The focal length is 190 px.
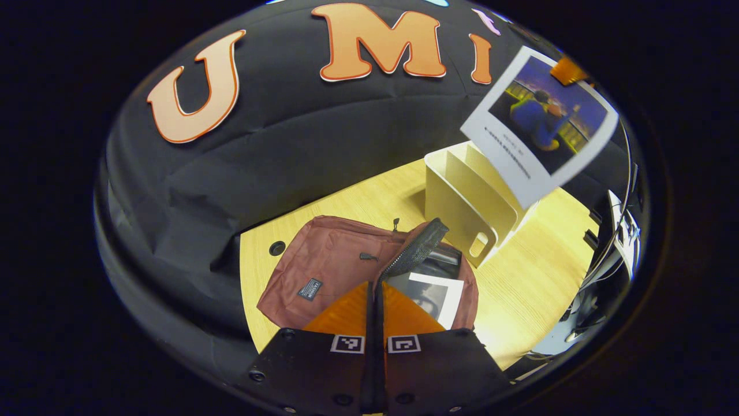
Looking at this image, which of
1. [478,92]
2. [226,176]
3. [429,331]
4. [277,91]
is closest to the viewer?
[429,331]

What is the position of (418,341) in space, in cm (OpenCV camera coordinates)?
(2.3, 6.4, 6.0)

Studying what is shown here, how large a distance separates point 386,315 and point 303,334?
49 mm

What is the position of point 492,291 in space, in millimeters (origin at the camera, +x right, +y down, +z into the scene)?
(273, 196, 300)

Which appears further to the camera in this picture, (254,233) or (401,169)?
(401,169)

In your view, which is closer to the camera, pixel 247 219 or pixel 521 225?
pixel 521 225

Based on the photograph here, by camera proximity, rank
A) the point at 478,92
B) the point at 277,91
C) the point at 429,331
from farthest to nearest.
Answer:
the point at 478,92
the point at 277,91
the point at 429,331

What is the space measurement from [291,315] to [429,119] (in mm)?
671

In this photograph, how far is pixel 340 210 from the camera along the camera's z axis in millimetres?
552

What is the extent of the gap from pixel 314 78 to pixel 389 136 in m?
0.29

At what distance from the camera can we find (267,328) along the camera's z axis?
0.30 metres

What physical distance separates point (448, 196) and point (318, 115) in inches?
14.10

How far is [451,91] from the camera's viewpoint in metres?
0.42

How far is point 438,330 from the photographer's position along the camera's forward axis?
72 mm

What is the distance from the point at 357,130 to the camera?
0.45 meters

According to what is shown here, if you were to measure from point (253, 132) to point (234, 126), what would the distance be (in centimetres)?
5.0

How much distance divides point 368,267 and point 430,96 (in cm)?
54.6

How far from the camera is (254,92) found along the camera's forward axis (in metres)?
0.25

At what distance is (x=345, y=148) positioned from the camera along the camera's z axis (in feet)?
1.57

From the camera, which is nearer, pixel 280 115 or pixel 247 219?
pixel 280 115

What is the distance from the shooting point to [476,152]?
405 mm

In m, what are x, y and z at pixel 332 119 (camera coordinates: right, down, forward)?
(-0.085, -0.255, 0.393)

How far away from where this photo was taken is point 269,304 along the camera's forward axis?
255 mm
